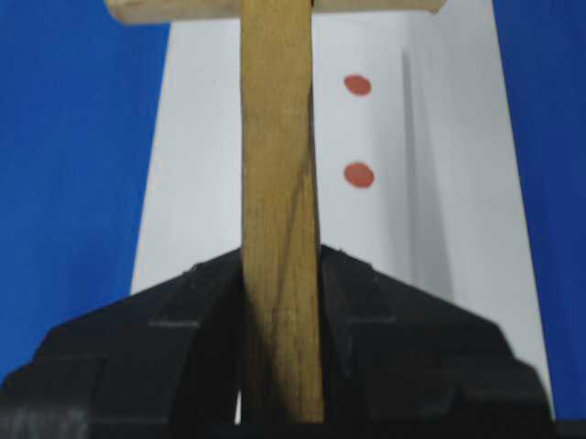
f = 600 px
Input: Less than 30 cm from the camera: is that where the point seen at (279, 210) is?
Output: yep
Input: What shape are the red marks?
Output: Roughly round or oval
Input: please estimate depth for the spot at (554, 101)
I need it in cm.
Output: It's roughly 40.5 cm from the lens.
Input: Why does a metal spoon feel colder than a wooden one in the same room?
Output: Metal conducts heat away from your hand faster than wood does, so it feels colder even at the same temperature.
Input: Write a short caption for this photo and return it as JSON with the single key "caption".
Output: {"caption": "A wooden bar seen from above a white board on a blue surface"}
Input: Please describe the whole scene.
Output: A light brown wooden bar runs up the middle of the view, with a paler crosspiece at the top. Behind it is a white board with two red spots and a grey strip, lying on a bright blue surface. Dark gripper parts fill the bottom of the picture.
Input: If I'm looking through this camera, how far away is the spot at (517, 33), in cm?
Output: I'd estimate 42.4 cm.
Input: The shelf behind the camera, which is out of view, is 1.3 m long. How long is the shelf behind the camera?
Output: The shelf behind the camera is 1.3 m long.
